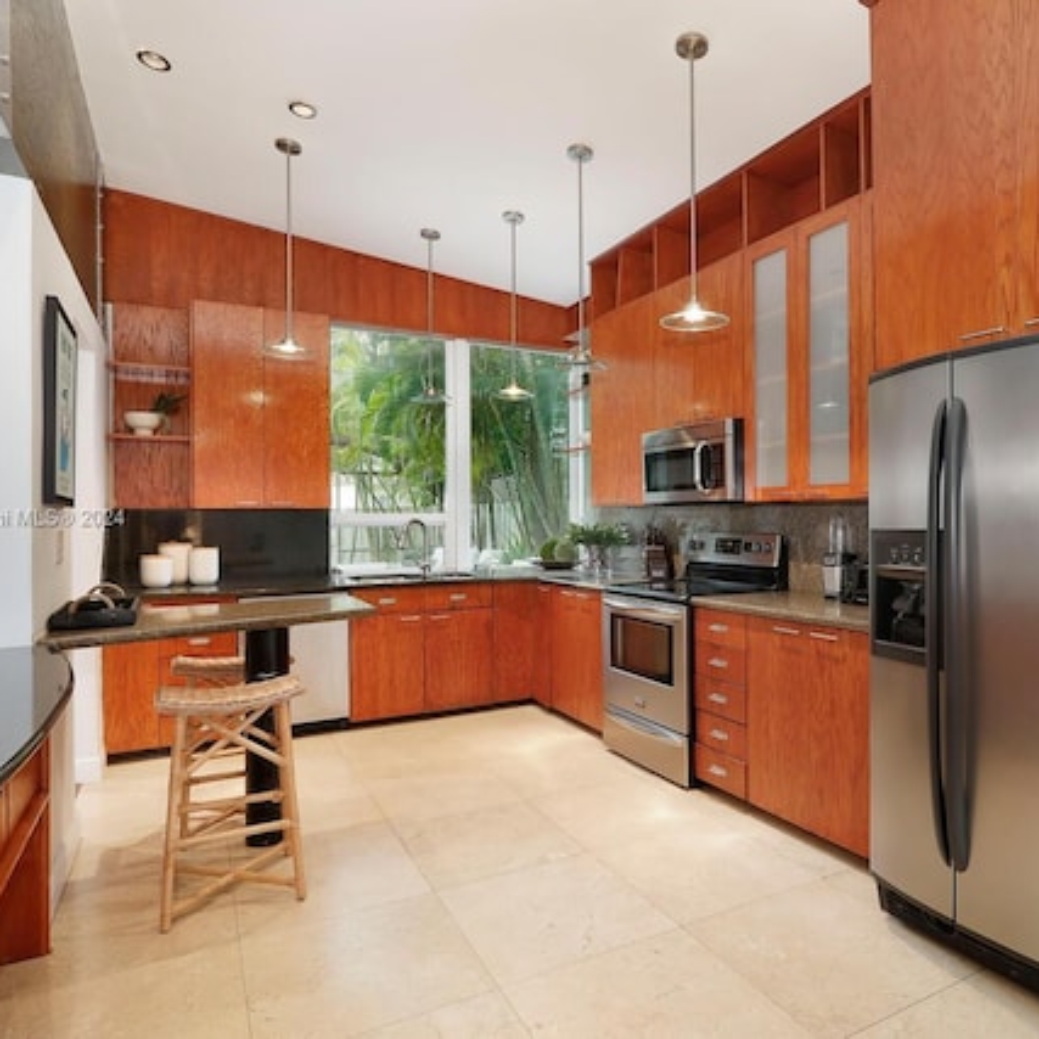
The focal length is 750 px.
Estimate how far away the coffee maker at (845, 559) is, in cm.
330.7
